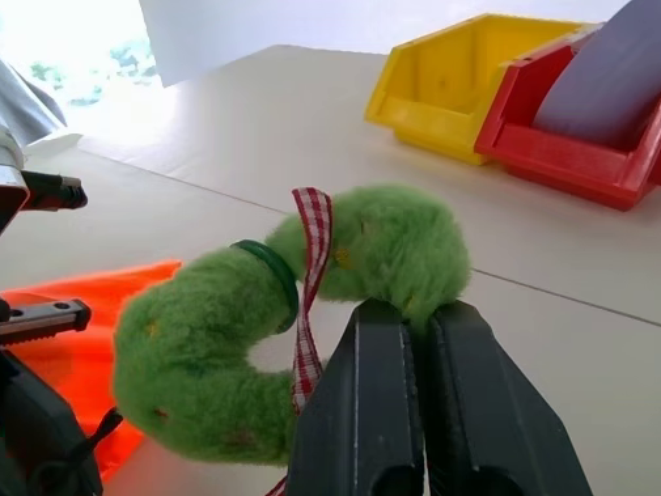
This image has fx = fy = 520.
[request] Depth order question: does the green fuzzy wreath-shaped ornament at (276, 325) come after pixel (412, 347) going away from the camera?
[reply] Yes.
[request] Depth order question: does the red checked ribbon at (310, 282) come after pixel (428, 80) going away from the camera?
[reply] No.
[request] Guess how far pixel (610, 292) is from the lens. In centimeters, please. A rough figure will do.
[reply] Around 28 centimeters.
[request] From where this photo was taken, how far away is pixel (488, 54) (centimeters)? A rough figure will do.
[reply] 58 centimeters from the camera.
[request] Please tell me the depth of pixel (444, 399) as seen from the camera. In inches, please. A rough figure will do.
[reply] Approximately 3 inches.
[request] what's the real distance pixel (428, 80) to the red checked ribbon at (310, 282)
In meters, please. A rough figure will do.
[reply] It comes to 0.47 meters.
